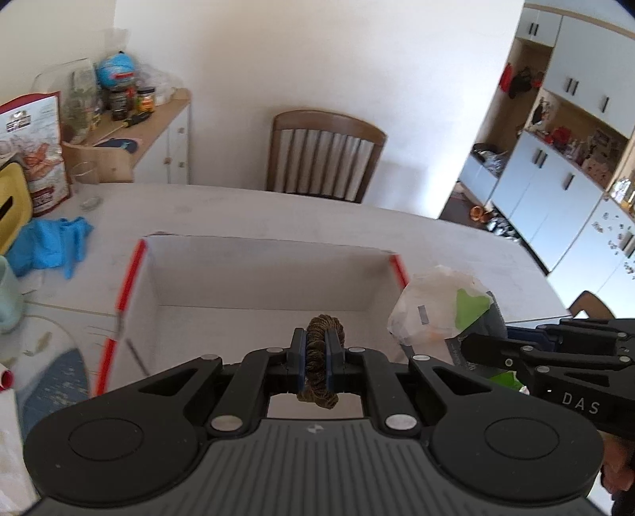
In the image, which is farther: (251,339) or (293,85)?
(293,85)

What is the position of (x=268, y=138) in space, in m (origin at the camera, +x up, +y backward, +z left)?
(0.512, -1.138, 0.189)

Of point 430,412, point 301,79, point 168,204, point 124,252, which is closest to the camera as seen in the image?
point 430,412

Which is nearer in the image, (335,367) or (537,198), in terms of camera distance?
(335,367)

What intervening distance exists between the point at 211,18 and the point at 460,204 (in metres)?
2.713

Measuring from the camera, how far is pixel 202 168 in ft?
3.851

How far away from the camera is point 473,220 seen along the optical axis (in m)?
2.504

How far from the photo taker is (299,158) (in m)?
1.149

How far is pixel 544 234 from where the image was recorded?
1882 mm

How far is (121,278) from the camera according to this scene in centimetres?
35.2

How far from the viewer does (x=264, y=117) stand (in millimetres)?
1069

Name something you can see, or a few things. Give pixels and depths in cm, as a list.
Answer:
- wooden chair (326, 155): 116.7 cm
- red-edged box (274, 278): 33.9 cm
- pale tabletop (278, 214): 52.9 cm

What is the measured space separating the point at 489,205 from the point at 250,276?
2924 millimetres

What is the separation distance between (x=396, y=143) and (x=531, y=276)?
87.4 centimetres

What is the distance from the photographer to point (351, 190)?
4.208 feet

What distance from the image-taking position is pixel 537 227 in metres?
1.965

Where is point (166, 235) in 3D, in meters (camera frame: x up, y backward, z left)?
(0.028, -0.276, 0.151)

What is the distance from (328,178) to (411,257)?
0.799 meters
